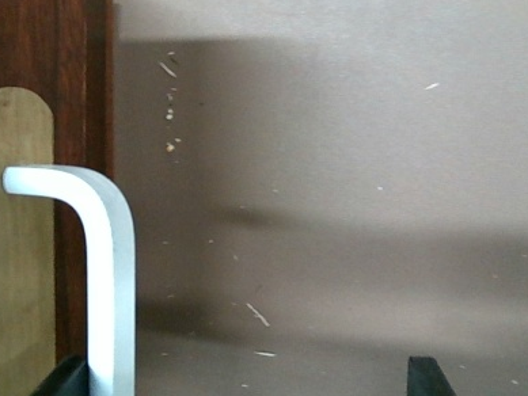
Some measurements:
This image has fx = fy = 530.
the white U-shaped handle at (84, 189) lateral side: Left
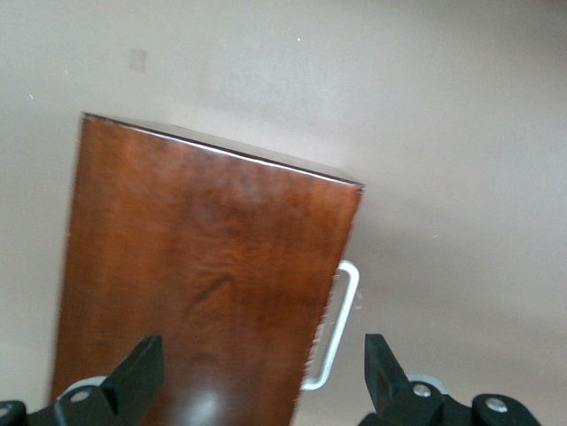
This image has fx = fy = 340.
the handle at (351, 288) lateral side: Right
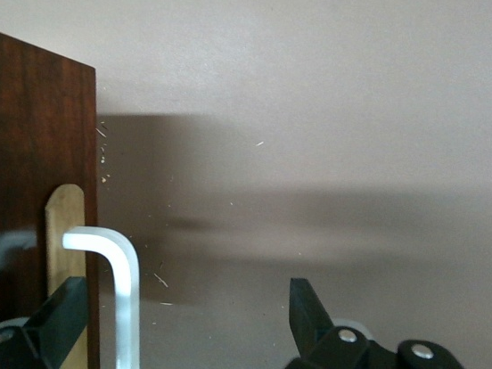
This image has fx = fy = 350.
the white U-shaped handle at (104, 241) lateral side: Left
